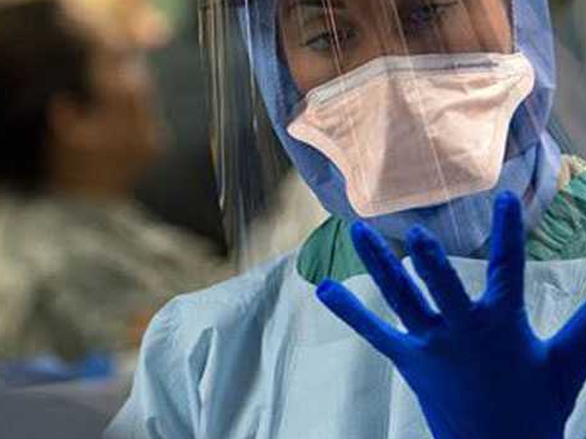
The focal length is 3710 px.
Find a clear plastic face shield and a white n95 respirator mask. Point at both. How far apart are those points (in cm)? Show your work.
Clear plastic face shield: pixel (364, 56), depth ≈ 249.8 cm
White n95 respirator mask: pixel (417, 126), depth ≈ 247.8 cm
Offset in the image plane ≈ 5.9 cm
Depth offset = 249.8 - 247.8 = 2.0 cm
Distance = √(offset in the image plane² + depth offset²) = √(5.9² + 2.0²) = 6.2 cm
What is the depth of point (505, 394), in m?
2.393
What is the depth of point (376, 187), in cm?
249.5
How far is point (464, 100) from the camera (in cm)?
247.8
